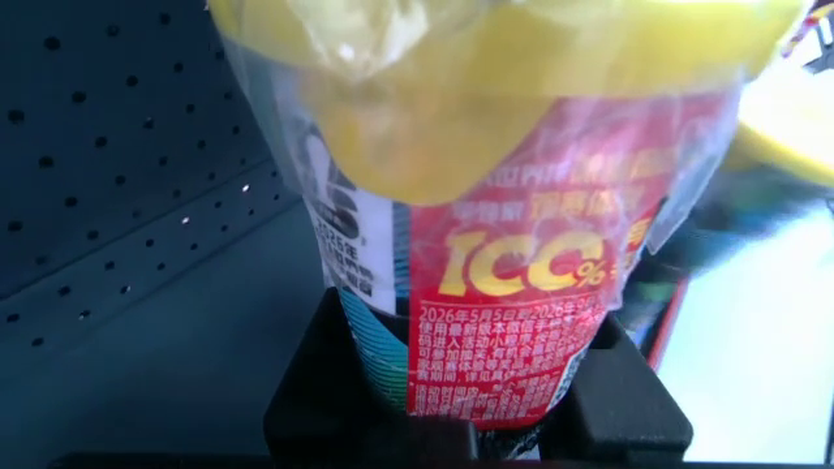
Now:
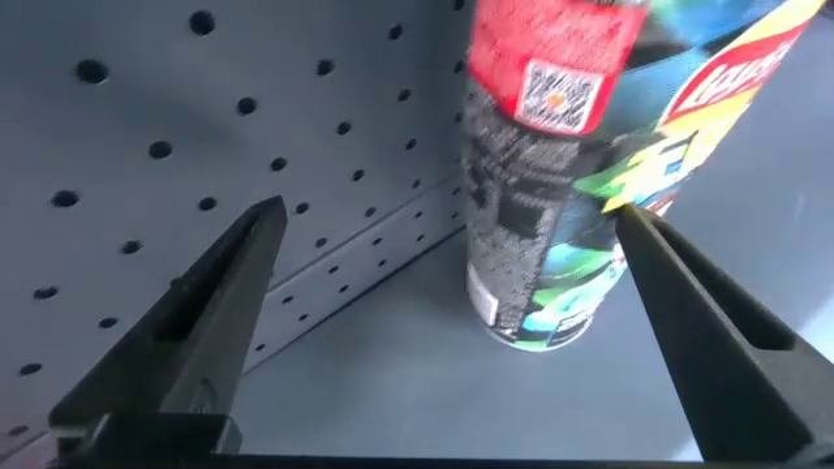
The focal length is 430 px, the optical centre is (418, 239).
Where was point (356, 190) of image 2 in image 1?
[163, 169]
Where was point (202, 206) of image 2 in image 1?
[42, 158]
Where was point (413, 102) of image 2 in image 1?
[200, 109]
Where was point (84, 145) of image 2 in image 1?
out of view
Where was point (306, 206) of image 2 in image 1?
[124, 175]
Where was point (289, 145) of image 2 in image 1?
[110, 124]
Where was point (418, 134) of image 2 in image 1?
[208, 133]
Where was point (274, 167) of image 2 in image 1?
[98, 141]
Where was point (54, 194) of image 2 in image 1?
out of view
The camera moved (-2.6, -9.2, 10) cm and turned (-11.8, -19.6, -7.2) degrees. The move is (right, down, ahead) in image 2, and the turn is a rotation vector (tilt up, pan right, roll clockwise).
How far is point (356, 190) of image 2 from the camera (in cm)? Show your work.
Same point in image 1: (163, 169)
Lens distortion: small
With the camera's turn undone = (163, 169) rotated by (11.8, 19.6, 7.2) degrees = (340, 67)
Parallax in y = 67 - 190 = -123 px
Pixels from centre = 67 - 239 = -172 px
Depth = (focal length * move down - pixels from centre * move ahead) / parallax = (430 * (-9.2) - (-172) * 10) / (-123) = (-3956 - (-1720)) / (-123) = -2236 / (-123) = 18.2 cm
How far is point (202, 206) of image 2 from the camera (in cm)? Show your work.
Same point in image 1: (42, 158)
Lens distortion: small
With the camera's turn undone = (42, 158) rotated by (11.8, 19.6, 7.2) degrees = (249, 54)
Parallax in y = 54 - 206 = -152 px
Pixels from centre = 54 - 239 = -185 px
Depth = (focal length * move down - pixels from centre * move ahead) / parallax = (430 * (-9.2) - (-185) * 10) / (-152) = (-3956 - (-1850)) / (-152) = -2106 / (-152) = 13.9 cm
